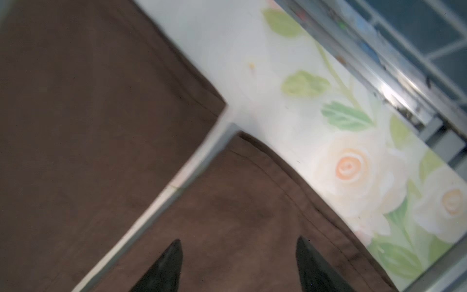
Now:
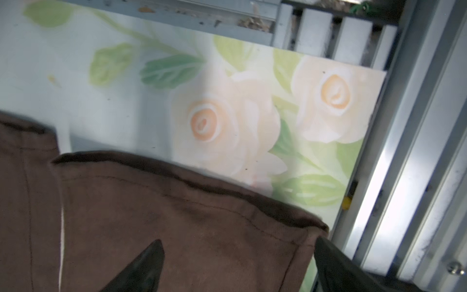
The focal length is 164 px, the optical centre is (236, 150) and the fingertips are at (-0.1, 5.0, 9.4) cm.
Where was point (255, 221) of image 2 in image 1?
[355, 263]
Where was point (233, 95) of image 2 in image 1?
[381, 161]
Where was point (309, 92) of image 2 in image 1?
[435, 191]
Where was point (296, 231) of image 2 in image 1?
[385, 287]
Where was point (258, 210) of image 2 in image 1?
[361, 256]
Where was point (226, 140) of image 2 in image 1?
[357, 188]
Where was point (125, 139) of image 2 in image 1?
[279, 142]
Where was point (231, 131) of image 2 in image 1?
[365, 184]
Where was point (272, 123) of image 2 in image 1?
[398, 196]
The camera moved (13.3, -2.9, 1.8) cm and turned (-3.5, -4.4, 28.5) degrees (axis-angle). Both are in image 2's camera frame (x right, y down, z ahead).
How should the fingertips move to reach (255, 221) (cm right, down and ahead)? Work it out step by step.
In image 1: (355, 263)
Lens distortion: small
With the camera's turn undone = (355, 263) rotated by (3.5, 4.4, -28.5) degrees = (411, 181)
Shift in x = 411 - 255 = 156 px
Pixels from centre = 411 - 236 = 175 px
Depth = (focal length * move right - pixels from centre * move ahead) / shift = (164 * 13.3 - 175 * 1.8) / 156 = (2181.2 - 315) / 156 = 1866.2 / 156 = 12.0 cm
Right of the camera ~ 1.4 cm
Down from the camera ~ 4.8 cm
From the fingertips = (right, down, depth) - fingertips = (1.4, 4.8, 12.0) - (-0.1, 5.0, 9.4) = (1.5, -0.2, 2.6) cm
If I closed now, would that point be between the fingertips? no
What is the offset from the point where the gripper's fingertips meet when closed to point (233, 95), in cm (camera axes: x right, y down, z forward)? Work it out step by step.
In image 1: (381, 161)
Lens distortion: small
With the camera's turn undone = (381, 161) rotated by (3.5, 4.4, -28.5) degrees = (390, 72)
Shift in x = 390 - 233 = 157 px
Pixels from centre = 390 - 236 = 154 px
Depth = (focal length * move right - pixels from centre * move ahead) / shift = (164 * 13.3 - 154 * 1.8) / 157 = (2181.2 - 277.2) / 157 = 1904 / 157 = 12.1 cm
Right of the camera ~ -0.2 cm
Down from the camera ~ -3.8 cm
From the fingertips = (right, down, depth) - fingertips = (-0.2, -3.8, 12.1) - (-0.1, 5.0, 9.4) = (-0.1, -8.8, 2.7) cm
If I closed now, would that point be between the fingertips? no
